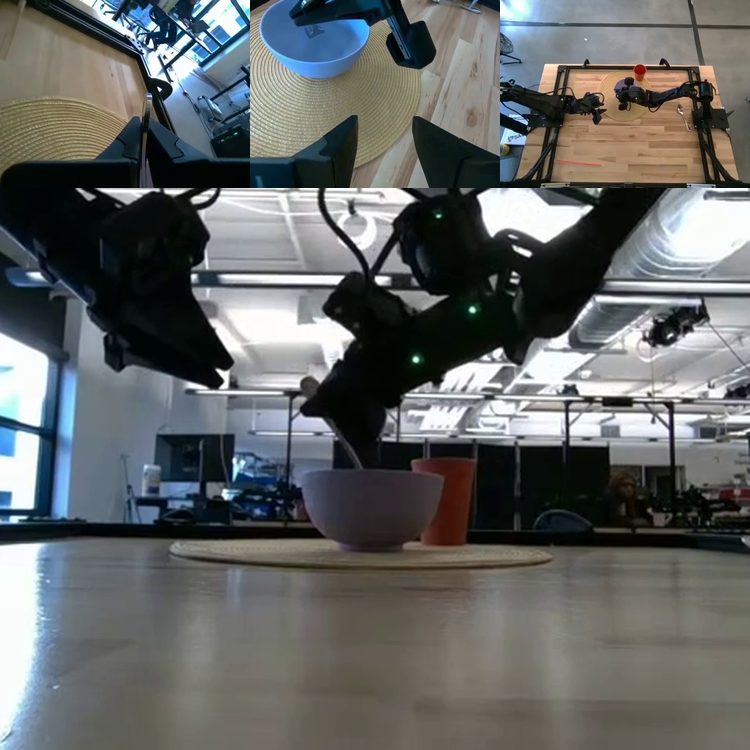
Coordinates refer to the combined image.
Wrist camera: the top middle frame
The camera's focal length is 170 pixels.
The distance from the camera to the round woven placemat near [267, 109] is 0.25 m.
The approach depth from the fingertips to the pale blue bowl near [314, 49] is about 0.21 m.
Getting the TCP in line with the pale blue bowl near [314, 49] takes 0.11 m left and 0.03 m up.
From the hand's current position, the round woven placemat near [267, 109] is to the left.
